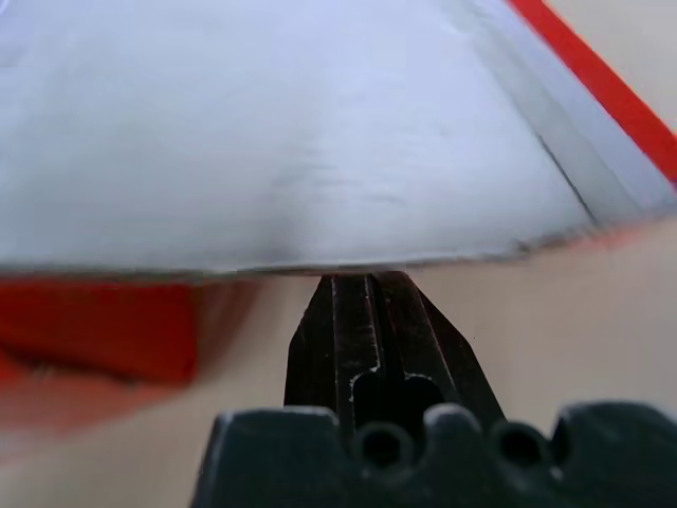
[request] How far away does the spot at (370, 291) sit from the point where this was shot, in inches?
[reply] about 3.0 inches
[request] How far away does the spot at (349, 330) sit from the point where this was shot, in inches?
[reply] about 2.7 inches
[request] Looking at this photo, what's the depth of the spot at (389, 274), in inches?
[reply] about 3.2 inches
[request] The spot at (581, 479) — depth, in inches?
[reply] about 1.9 inches
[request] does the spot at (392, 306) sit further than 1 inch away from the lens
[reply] yes
